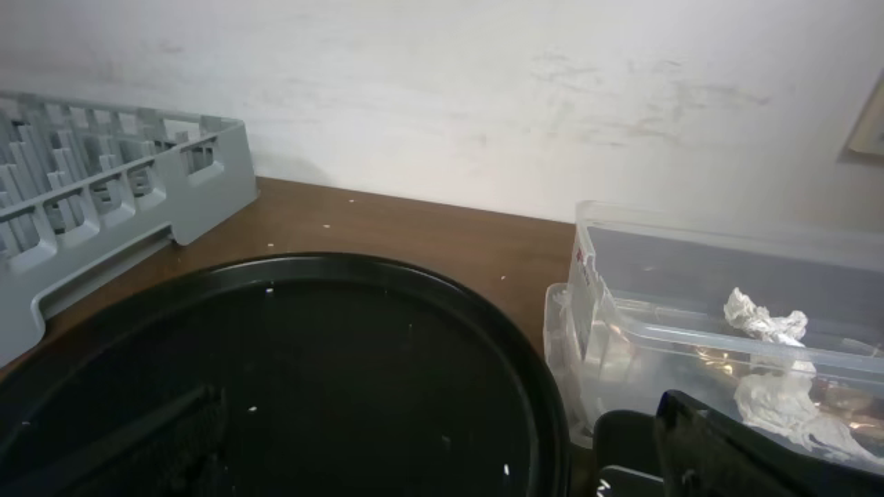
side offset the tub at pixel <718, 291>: right by 26.6 centimetres
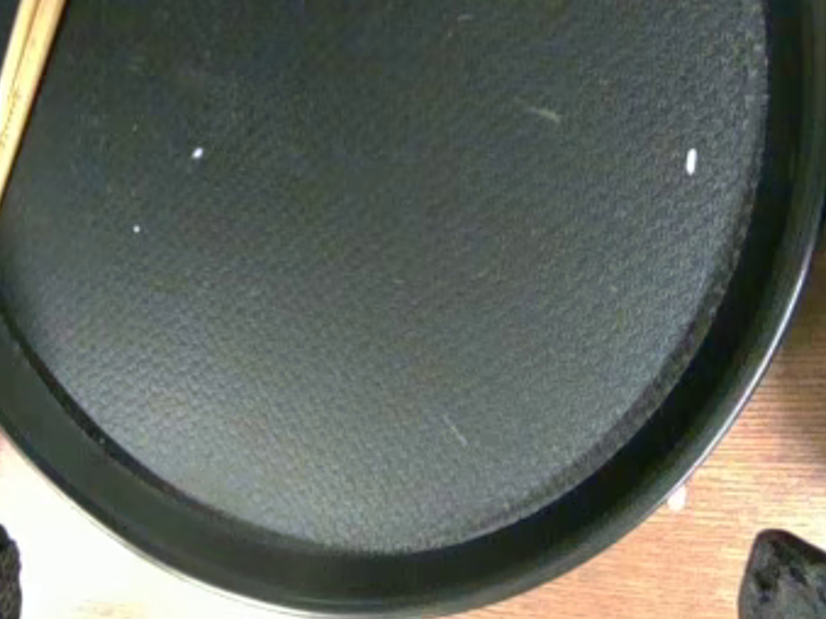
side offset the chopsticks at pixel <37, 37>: left by 13.6 centimetres
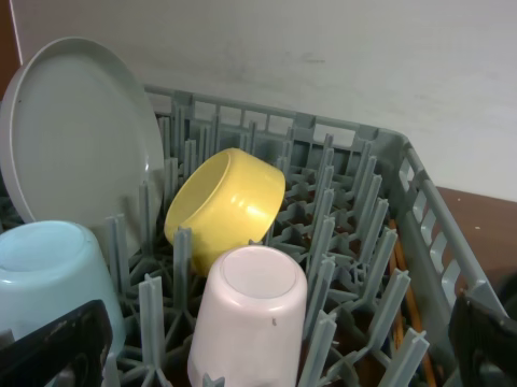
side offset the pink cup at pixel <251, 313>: left by 1.6 centimetres
